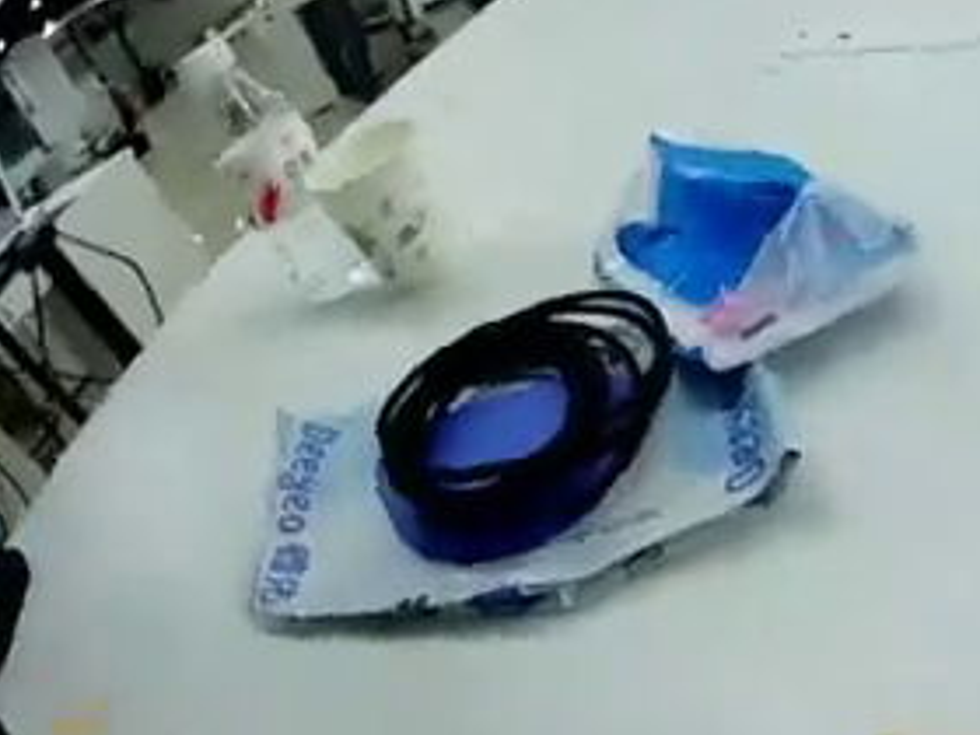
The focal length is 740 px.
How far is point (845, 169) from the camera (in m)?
0.32
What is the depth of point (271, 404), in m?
0.39
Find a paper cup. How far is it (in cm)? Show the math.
Position in the image: (372, 194)
Endpoints: (330, 217), (426, 194)
Apparent size = sqrt((426 - 330)^2 + (217 - 194)^2) = 99 px
Actual size ≈ 5.0 cm
Distance from the camera = focal length * actual size / apparent size = 740 * 5.0 / 99 = 37.4 cm
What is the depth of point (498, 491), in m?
0.24
